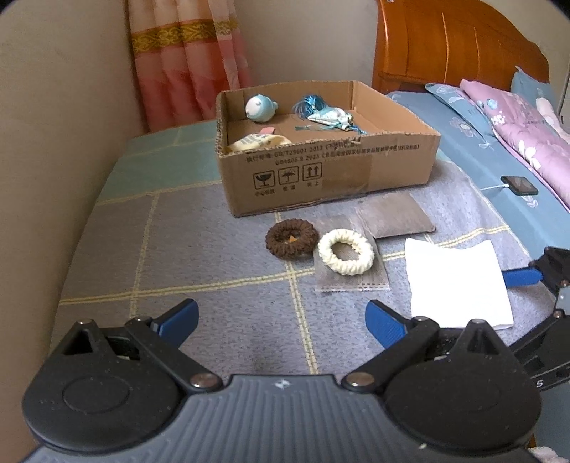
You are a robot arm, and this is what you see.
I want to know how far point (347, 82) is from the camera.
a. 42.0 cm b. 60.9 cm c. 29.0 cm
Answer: a. 42.0 cm
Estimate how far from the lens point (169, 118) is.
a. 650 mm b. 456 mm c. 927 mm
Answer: a. 650 mm
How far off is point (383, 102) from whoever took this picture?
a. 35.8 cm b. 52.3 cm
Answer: a. 35.8 cm
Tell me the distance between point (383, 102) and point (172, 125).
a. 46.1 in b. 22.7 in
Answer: b. 22.7 in
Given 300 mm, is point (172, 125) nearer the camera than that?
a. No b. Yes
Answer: a. No
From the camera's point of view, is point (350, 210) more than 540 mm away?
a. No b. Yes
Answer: a. No
